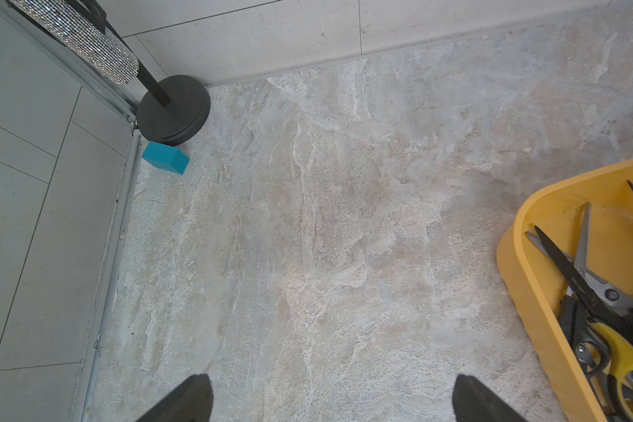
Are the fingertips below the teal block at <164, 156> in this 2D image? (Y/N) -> Y.
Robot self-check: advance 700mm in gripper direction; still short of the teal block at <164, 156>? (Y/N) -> N
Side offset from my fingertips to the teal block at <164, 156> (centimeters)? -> 22.8cm to the left to line up with the teal block at <164, 156>.
